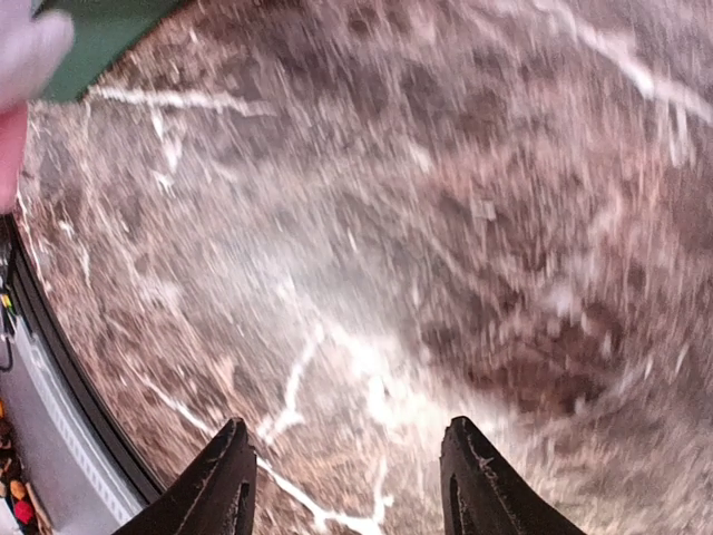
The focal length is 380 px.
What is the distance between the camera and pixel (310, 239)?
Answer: approximately 15.4 centimetres
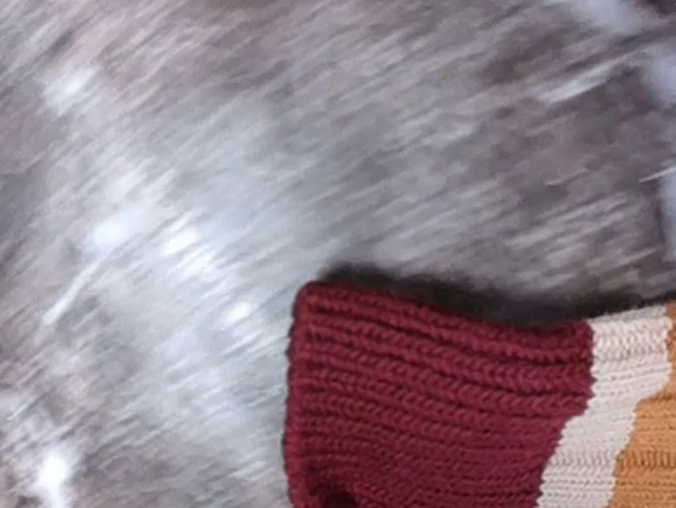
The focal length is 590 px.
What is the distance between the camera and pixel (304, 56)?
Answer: approximately 8.1 centimetres
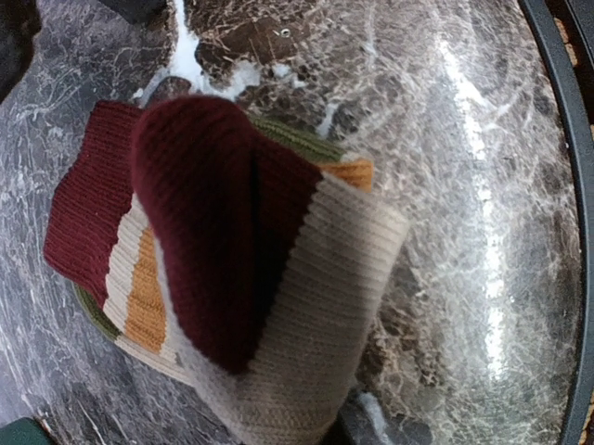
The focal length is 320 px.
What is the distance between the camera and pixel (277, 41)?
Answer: approximately 8.8 centimetres
